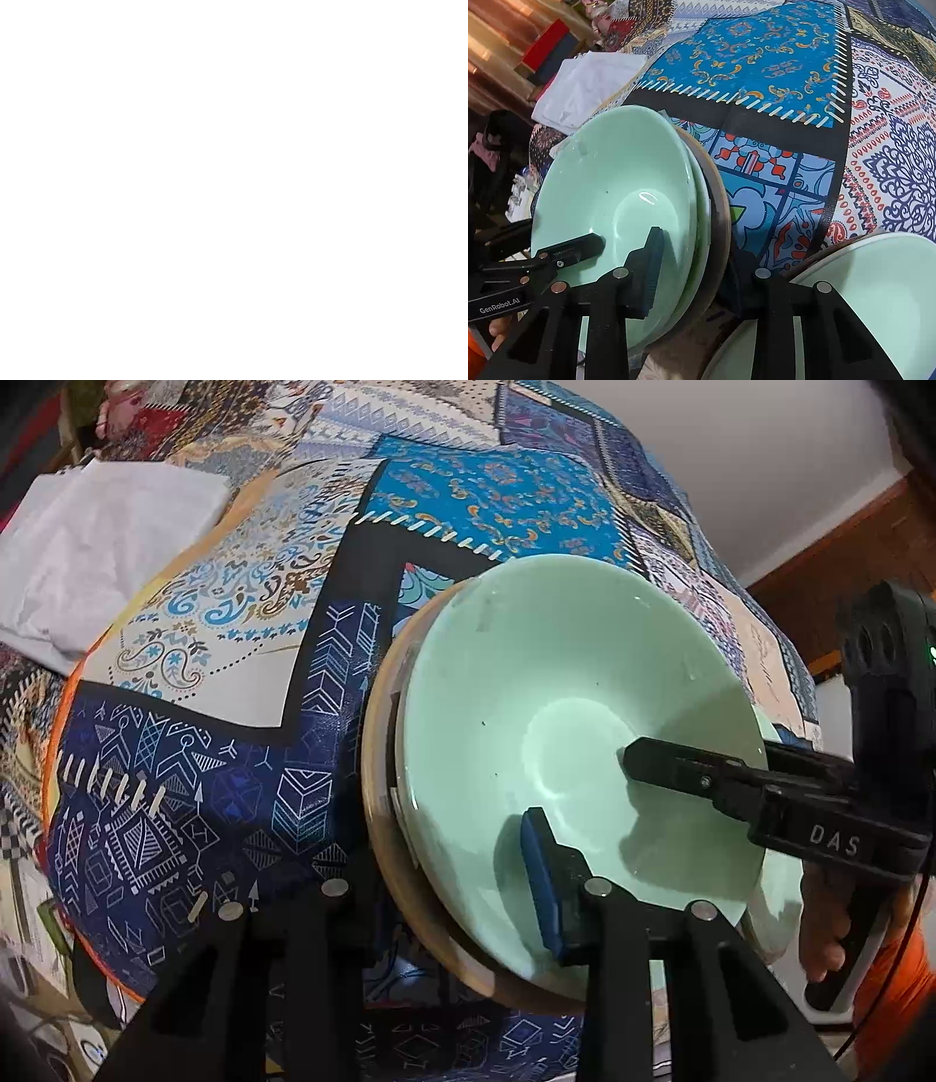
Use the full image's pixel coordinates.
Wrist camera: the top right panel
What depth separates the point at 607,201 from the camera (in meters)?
0.153

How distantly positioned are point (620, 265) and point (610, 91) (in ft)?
1.515

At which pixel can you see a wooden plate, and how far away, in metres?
(721, 196), 0.101 metres

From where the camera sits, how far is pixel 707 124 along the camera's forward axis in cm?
16.8

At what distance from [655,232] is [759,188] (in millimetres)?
74

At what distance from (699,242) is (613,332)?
50 millimetres

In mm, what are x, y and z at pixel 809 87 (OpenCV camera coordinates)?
(96, -88, 148)

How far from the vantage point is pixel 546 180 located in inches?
5.26

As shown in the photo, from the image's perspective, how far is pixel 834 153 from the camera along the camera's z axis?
0.123 m

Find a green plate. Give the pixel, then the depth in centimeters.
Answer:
(703, 203), 9.0 centimeters

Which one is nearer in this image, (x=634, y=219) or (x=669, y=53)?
(x=634, y=219)

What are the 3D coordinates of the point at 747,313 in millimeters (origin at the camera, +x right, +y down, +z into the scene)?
(17, 45, 65)

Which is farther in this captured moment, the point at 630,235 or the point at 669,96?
the point at 669,96

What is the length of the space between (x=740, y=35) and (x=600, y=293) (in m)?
0.271

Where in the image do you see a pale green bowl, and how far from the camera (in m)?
[614,176], 0.147 m

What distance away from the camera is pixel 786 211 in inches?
4.88

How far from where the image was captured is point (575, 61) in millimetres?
505

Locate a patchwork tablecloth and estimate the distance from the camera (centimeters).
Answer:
(762, 62), 17.3 centimeters

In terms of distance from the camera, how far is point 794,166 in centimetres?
13.2

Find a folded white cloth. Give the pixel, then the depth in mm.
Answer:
[587,86], 474 mm

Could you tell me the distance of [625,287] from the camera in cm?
6.9

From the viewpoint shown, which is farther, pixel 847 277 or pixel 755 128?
pixel 755 128
